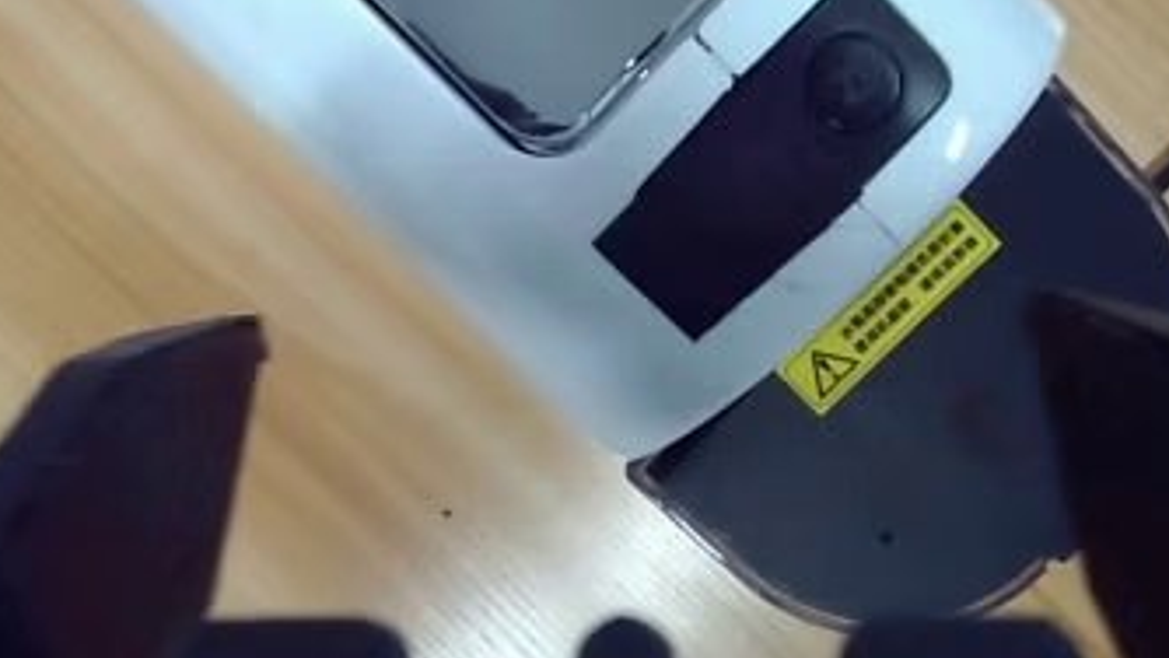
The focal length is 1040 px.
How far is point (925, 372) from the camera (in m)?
0.190
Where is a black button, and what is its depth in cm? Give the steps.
Pixel: (852, 71)
Opposite edges: (857, 33), (857, 131)
Apparent size = 131 − 33 = 98 px
Physical size ≈ 1.2 cm
Distance from the camera = focal length × physical size / apparent size = 1040 × 1.2 / 98 = 12.7 cm
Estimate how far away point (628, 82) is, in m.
0.132
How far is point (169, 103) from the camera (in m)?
0.345
